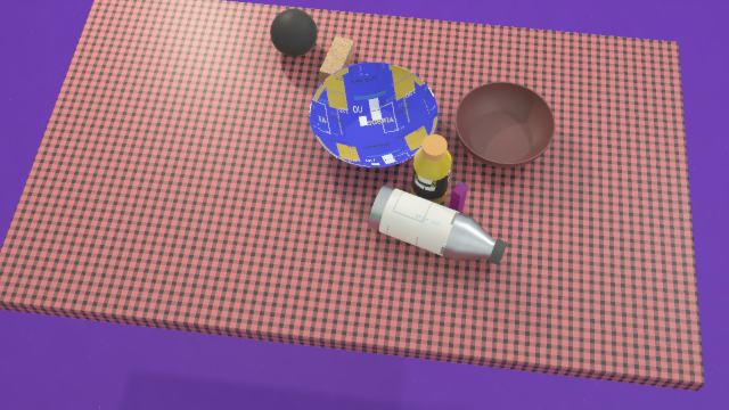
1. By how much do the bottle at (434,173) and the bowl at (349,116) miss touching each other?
0.4 in
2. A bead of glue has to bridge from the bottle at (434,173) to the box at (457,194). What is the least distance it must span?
0.6 in
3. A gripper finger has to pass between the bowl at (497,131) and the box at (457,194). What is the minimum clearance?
2.1 in
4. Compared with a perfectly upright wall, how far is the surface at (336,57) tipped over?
90 deg
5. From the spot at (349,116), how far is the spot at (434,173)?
7.4 in
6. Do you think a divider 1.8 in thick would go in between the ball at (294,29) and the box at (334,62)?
no
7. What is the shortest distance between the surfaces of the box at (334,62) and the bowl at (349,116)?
0.8 in
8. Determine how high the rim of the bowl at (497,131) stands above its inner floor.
1.4 in
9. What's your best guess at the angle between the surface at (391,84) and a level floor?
42 deg
